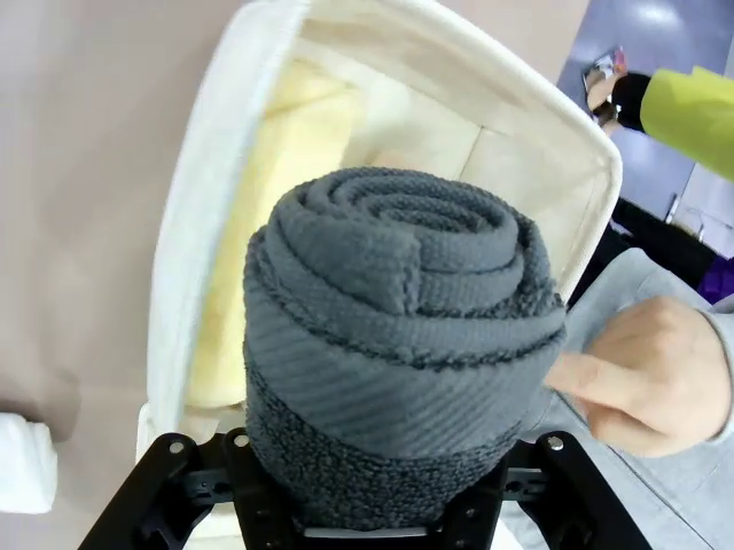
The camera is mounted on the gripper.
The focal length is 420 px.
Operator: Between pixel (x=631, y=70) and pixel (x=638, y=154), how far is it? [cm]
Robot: 41.9 centimeters
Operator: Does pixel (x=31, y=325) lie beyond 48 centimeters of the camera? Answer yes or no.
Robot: No
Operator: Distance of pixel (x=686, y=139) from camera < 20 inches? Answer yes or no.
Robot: No
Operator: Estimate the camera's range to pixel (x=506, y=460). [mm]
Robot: 94 millimeters
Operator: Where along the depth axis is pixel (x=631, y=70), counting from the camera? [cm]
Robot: 146.9 centimeters
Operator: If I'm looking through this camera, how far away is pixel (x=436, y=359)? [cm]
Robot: 6.9 centimeters
